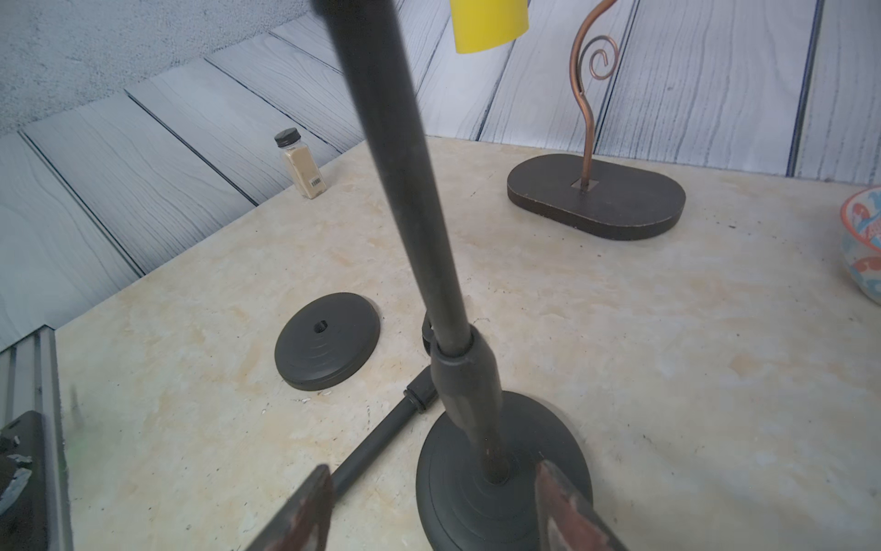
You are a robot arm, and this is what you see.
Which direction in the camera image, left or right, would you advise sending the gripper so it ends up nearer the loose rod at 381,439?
left
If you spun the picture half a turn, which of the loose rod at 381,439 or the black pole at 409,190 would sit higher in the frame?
the loose rod
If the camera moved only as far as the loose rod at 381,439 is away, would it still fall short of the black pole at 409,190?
no
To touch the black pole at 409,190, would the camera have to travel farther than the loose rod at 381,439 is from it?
no
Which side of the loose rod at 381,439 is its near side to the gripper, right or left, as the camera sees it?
right
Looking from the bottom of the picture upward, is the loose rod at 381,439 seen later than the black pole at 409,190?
no
